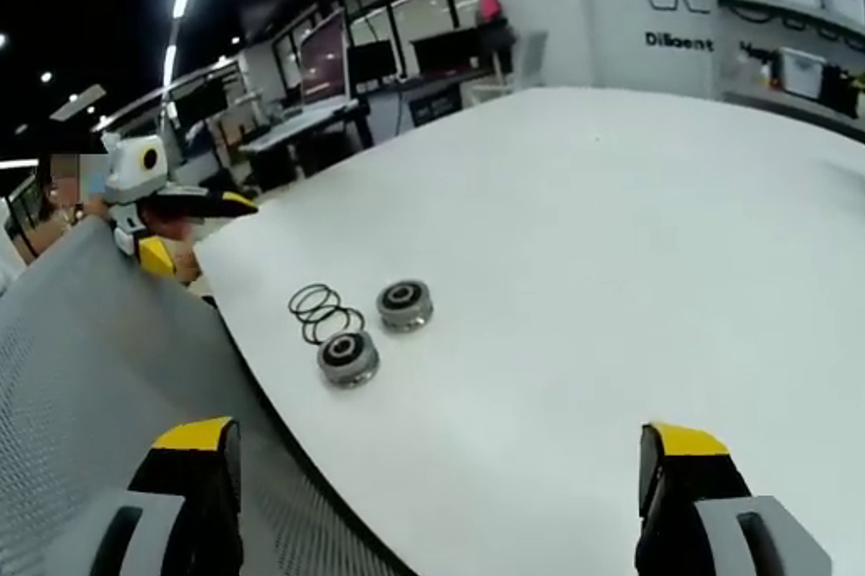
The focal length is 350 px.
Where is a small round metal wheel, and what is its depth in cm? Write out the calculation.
Location: (405, 303)
Edge pixels: (379, 315), (430, 298)
Span in the image = √((430 − 379)² + (315 − 298)²) = 54 px
True span ≈ 3.9 cm
Depth = focal length × true span / span in the image = 350 × 3.9 / 54 = 25.3 cm
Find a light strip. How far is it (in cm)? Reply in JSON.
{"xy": [171, 51], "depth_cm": 300.9}
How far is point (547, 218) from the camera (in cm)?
34.9
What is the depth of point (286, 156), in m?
3.220
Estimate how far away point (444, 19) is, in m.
3.211
